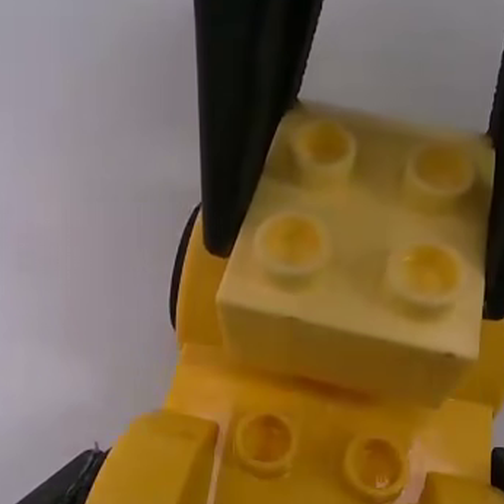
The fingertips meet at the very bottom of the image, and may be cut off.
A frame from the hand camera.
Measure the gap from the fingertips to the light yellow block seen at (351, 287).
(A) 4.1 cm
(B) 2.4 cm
A

